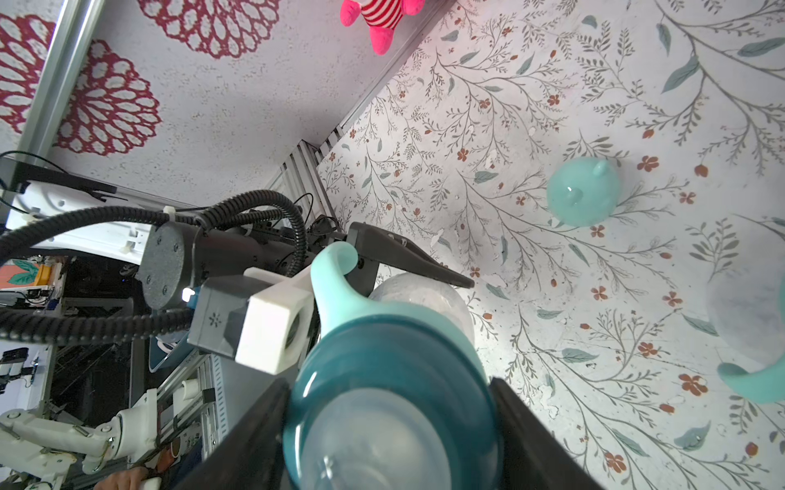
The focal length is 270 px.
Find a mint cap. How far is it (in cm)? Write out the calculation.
Pixel: (584, 193)
Endpoints: (583, 157), (583, 226)
Apparent span = 226 - 157 = 69 px
Physical span ≈ 6.8 cm
Distance = focal length · physical span / apparent span = 270 · 6.8 / 69 = 26.6 cm
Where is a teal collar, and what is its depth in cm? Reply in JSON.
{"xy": [382, 352], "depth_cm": 7.6}
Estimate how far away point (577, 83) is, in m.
0.34
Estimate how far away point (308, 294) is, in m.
0.15
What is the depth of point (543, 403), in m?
0.30
